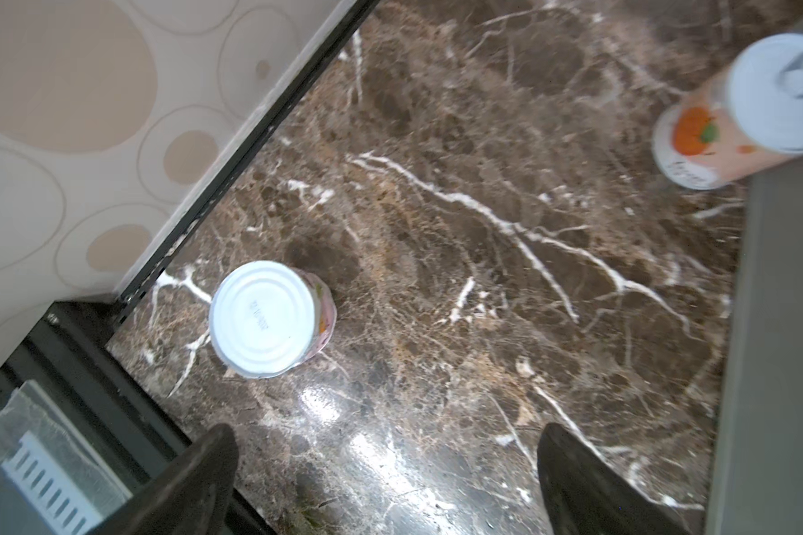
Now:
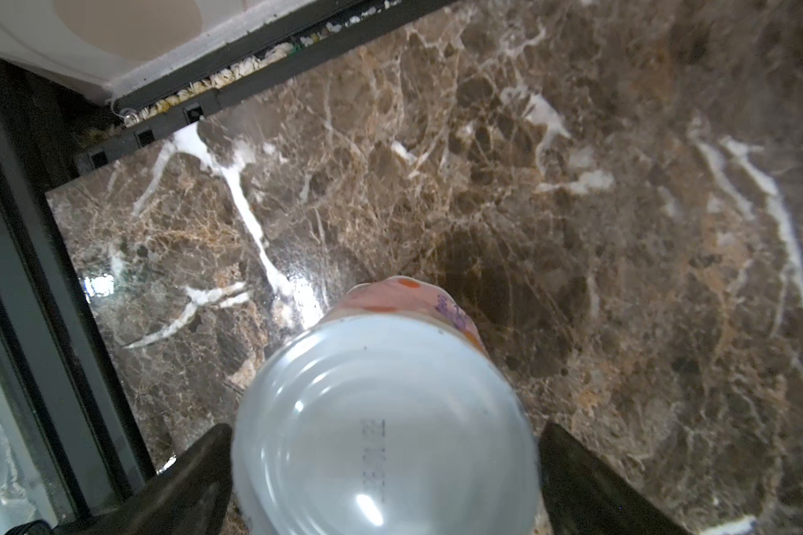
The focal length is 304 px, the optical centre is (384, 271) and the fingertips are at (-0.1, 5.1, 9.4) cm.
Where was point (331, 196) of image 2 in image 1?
[233, 263]
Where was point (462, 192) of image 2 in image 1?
[282, 229]
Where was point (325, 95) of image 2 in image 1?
[212, 227]
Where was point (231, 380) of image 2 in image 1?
[225, 376]
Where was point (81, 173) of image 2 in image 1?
[116, 332]
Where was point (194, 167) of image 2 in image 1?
[170, 289]
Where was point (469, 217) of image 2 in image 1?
[290, 235]
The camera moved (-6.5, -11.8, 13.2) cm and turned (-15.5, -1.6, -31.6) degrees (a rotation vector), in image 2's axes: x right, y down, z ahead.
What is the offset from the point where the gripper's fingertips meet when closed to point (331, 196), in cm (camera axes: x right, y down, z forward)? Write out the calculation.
Same point in image 1: (233, 263)
Lens distortion: small
Without the rotation = (233, 263) rotated by (15.5, 1.6, 31.6) degrees = (283, 100)
Disparity in y = 100 - 196 = -96 px
Pixels from centre = 100 - 271 = -171 px
Depth = (focal length * move down - pixels from centre * move ahead) / disparity = (304 * (-11.8) - (-171) * 13.2) / (-96) = (-3587.2 - (-2257.2)) / (-96) = -1330 / (-96) = 13.9 cm
Right of the camera ≈ -2.4 cm
Down from the camera ≈ -3.2 cm
Offset = (right, down, depth) - fingertips = (-2.4, -3.2, 13.9) - (-0.1, 5.1, 9.4) = (-2.3, -8.3, 4.5) cm
Between the fingers? no
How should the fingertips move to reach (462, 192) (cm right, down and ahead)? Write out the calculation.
Same point in image 1: (282, 229)
Lens distortion: small
Without the rotation = (282, 229) rotated by (15.5, 1.6, 31.6) degrees = (345, 93)
Disparity in x = 345 - 462 = -117 px
Pixels from centre = 345 - 384 = -39 px
Depth = (focal length * move right - pixels from centre * move ahead) / disparity = (304 * (-6.5) - (-39) * 13.2) / (-117) = (-1976 - (-514.8)) / (-117) = -1461.2 / (-117) = 12.5 cm
Right of the camera ≈ 3.2 cm
Down from the camera ≈ -3.0 cm
Offset = (right, down, depth) - fingertips = (3.2, -3.0, 12.5) - (-0.1, 5.1, 9.4) = (3.3, -8.1, 3.1) cm
Between the fingers? no
